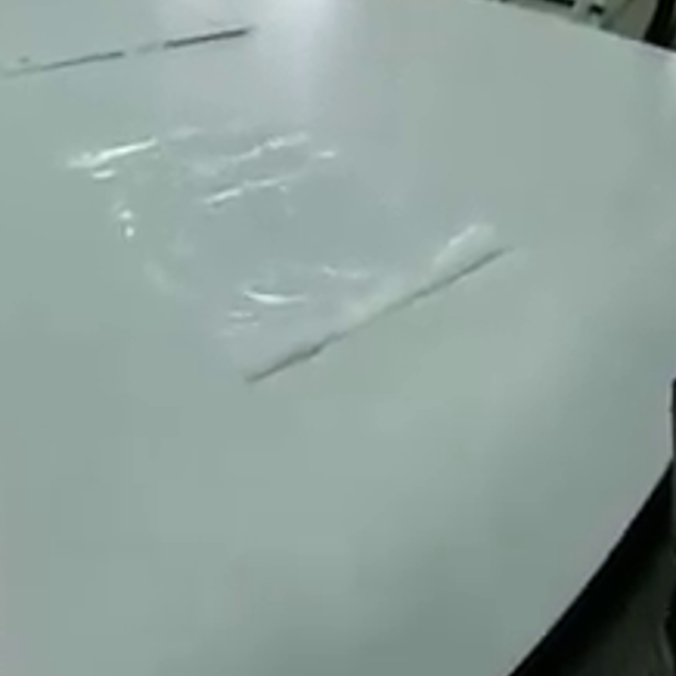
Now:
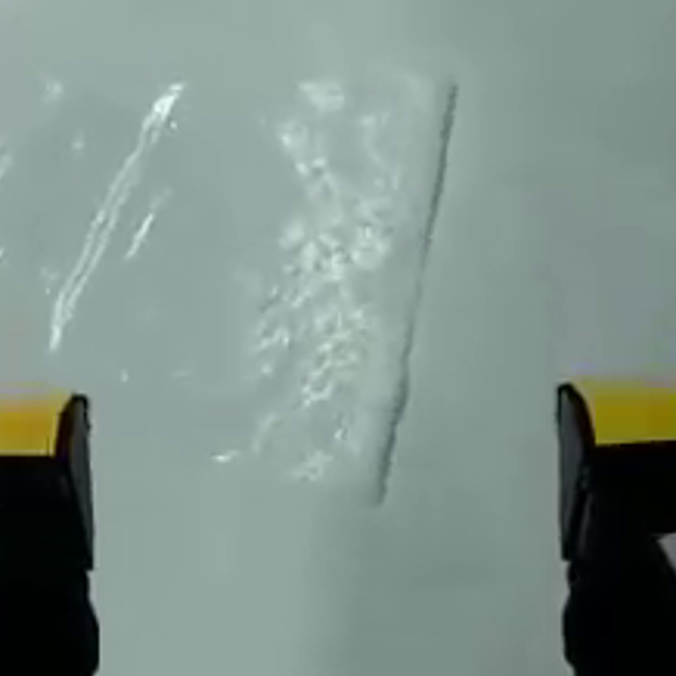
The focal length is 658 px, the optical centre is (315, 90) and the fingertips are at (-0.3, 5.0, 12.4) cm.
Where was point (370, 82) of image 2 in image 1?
[458, 217]
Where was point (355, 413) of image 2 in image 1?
[281, 329]
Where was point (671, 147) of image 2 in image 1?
[607, 352]
